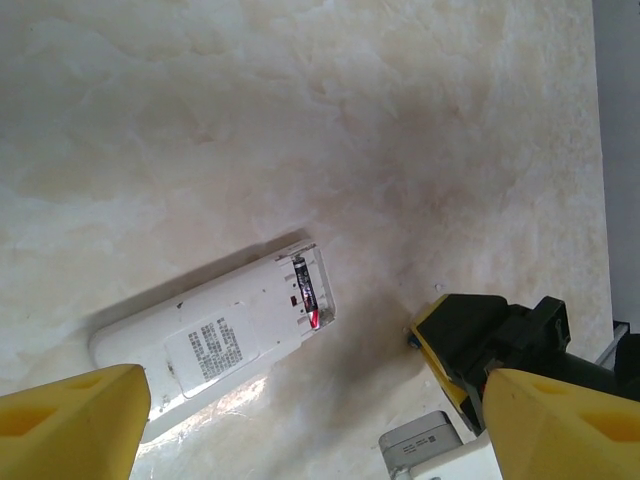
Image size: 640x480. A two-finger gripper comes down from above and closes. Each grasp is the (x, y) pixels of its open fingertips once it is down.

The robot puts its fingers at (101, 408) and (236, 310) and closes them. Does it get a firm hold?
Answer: No

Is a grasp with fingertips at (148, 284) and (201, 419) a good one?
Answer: Yes

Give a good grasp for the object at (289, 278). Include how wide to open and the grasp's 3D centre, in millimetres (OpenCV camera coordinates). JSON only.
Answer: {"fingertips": [[209, 256], [258, 384]], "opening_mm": 76, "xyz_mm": [-41, 42, 206]}

